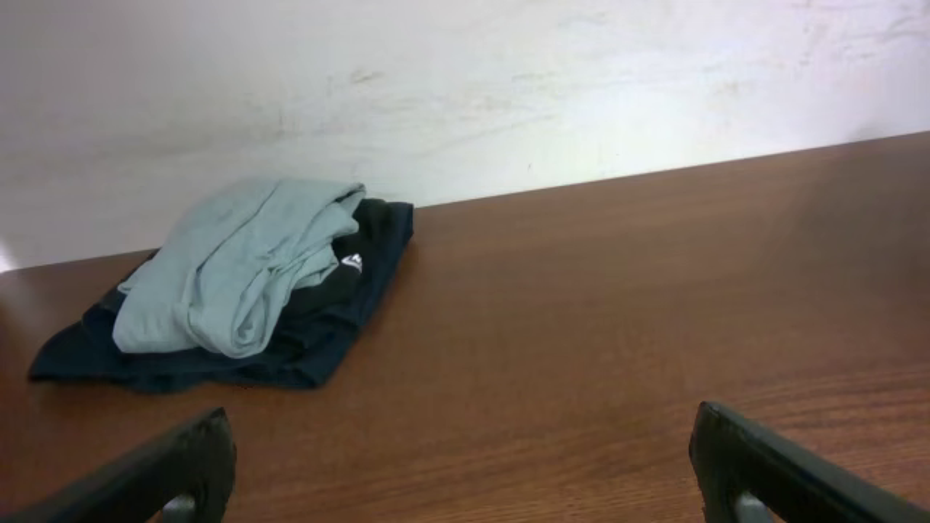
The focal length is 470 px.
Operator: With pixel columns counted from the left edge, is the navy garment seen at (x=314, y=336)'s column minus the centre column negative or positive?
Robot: negative
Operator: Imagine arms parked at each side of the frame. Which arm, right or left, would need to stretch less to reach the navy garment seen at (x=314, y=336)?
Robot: left
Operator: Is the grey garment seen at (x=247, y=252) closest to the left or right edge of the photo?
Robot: left
